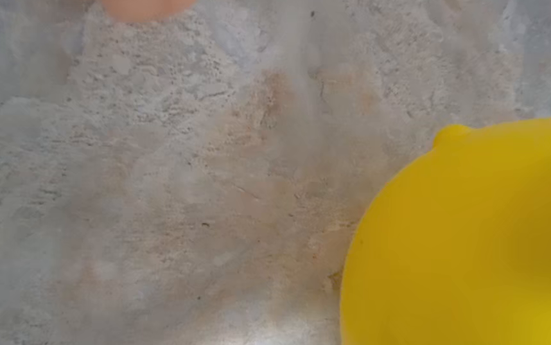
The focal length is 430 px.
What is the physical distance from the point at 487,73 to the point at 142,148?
0.128 metres

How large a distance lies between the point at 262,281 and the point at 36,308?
0.208ft

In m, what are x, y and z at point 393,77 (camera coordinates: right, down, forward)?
(0.041, -0.030, 0.151)

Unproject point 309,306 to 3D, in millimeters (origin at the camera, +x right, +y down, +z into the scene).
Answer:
(11, 43, 140)

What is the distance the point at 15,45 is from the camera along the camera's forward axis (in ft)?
0.376

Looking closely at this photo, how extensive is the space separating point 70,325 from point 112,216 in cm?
3.0

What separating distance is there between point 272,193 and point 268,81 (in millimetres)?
33

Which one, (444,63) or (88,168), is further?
(444,63)

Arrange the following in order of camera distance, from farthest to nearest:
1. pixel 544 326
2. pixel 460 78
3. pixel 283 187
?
pixel 460 78 → pixel 283 187 → pixel 544 326

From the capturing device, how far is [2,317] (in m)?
0.113

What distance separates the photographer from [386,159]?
0.150 metres

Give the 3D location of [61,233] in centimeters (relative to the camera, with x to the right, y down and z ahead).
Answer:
(-5.8, 1.6, 11.8)

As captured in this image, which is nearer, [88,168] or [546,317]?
[546,317]

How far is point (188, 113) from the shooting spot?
128 millimetres

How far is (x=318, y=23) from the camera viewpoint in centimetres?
14.1

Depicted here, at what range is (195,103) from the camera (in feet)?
0.423

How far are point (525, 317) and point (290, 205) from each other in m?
0.084

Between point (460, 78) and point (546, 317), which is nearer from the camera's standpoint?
point (546, 317)

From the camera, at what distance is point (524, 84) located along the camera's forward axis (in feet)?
0.556

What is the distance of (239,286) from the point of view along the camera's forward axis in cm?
13.3

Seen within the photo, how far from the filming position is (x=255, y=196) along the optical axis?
13.5 centimetres

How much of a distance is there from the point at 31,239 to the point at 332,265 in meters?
0.089

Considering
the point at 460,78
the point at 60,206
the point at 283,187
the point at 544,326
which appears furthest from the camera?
the point at 460,78
